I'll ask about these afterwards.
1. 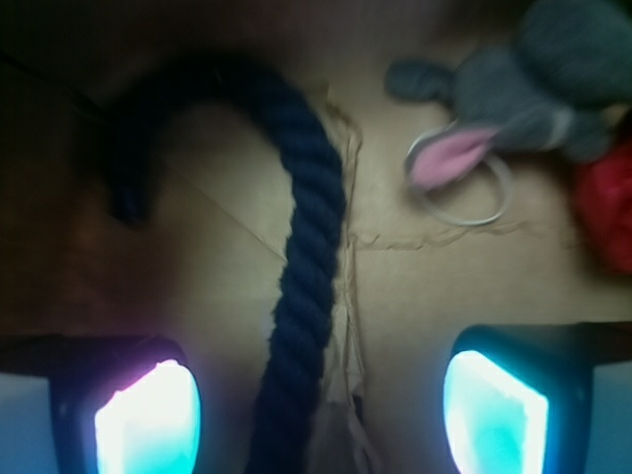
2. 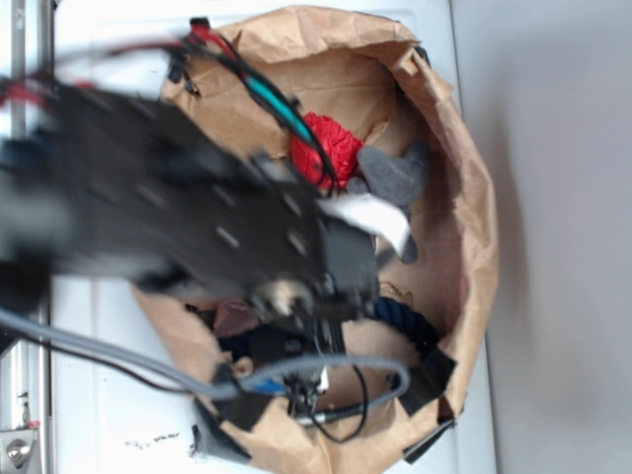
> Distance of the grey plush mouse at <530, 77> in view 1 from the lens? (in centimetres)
9.5 cm.
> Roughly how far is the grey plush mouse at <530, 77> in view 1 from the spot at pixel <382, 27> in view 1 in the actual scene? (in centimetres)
Around 5.6 cm.
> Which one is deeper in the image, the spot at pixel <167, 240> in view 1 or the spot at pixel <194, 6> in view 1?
The farther one is the spot at pixel <167, 240> in view 1.
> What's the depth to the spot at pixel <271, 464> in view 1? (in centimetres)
Around 10.2 cm.
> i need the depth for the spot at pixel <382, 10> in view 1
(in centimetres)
Close to 12.0 cm.
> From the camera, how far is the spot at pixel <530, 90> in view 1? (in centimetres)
I'd estimate 9.5 cm.
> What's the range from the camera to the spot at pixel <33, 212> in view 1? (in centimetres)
Roughly 10.2 cm.
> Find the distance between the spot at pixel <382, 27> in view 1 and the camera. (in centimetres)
12.3 cm.
